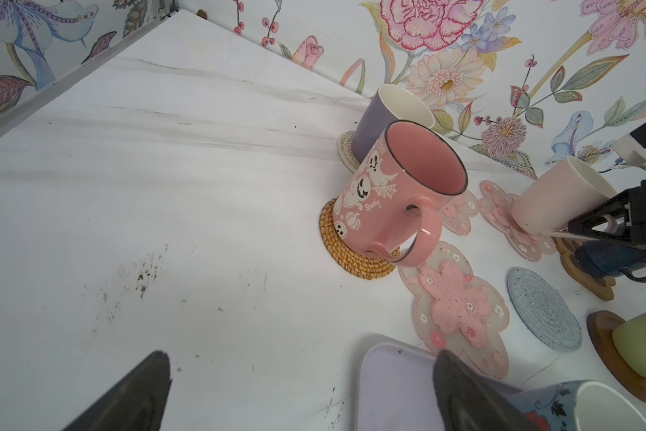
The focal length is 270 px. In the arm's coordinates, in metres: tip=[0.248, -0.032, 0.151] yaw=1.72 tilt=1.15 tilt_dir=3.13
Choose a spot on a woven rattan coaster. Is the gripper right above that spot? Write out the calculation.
Woven rattan coaster: pixel (344, 142)
Where the gripper would land: (236, 408)
Gap right in the image: about 0.124 m
Gap up in the image: about 0.324 m
Image right, in the arm's axes = (cos(yaw), sin(yaw)) = (cos(1.72), sin(1.72)) = (-0.149, 0.989)
Image up, in the arm's axes = (-sin(yaw), cos(yaw)) = (-0.989, -0.149)
Move = gap right * image right + gap up * image up = 0.124 * (-0.149, 0.989) + 0.324 * (-0.989, -0.149) = (-0.339, 0.074) m
New position = tip + move = (0.248, -0.032) + (-0.339, 0.074) = (-0.091, 0.042) m
Length of the move = sqrt((-0.339)^2 + 0.074^2) = 0.347 m
Lined up (within 0.02 m)? 0.347 >= 0.02, so no
